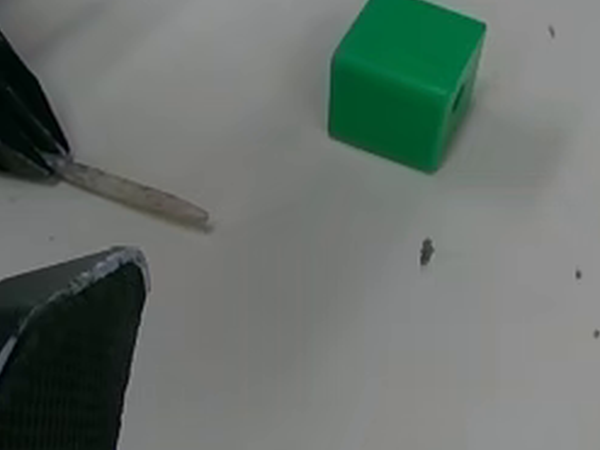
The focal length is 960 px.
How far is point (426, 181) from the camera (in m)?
0.234
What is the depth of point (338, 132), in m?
0.237
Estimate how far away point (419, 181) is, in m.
0.234
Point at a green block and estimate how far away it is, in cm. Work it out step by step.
Position in the image: (409, 79)
Edges: (374, 155), (429, 2)
Apparent span = √((429 - 374)² + (155 - 2)²) = 163 px
Physical span ≈ 3.9 cm
Depth = focal length · physical span / apparent span = 960 · 3.9 / 163 = 23.0 cm
